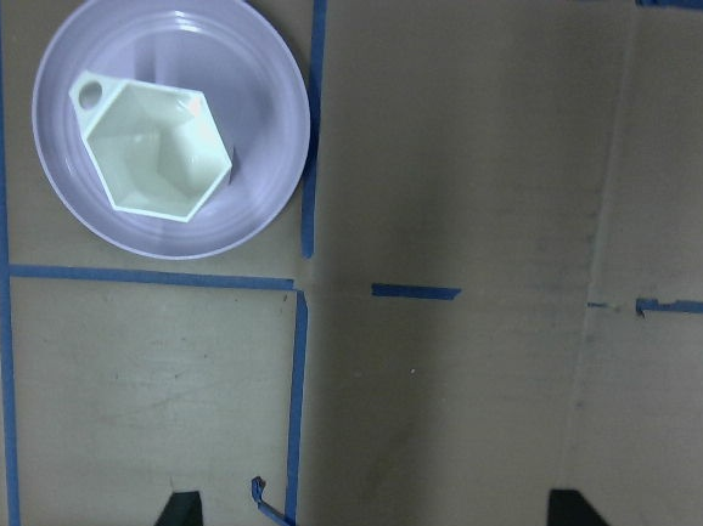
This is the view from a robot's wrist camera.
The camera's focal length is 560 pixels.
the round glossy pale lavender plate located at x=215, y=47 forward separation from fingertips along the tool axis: 28 centimetres
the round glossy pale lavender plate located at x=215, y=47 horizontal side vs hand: left
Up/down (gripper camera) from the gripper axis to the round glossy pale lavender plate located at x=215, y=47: up
